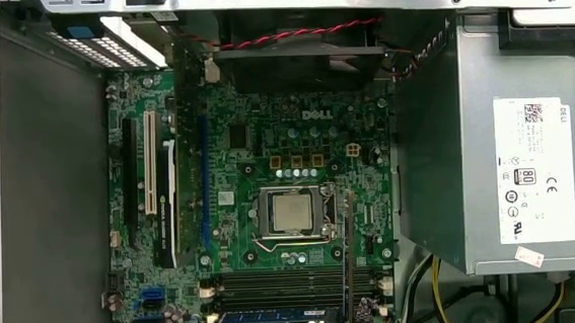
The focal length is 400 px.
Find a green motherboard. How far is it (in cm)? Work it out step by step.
Position in the image: (246, 195)
Edge pixels: (111, 207), (394, 208)
Size in the image = √((394 − 111)² + (208 − 207)²) = 283 px
True size ≈ 24.3 cm
Depth = focal length × true size / size in the image = 400 × 24.3 / 283 = 34.3 cm
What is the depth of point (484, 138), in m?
0.214
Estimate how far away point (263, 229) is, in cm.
34.3
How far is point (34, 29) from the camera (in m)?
0.245
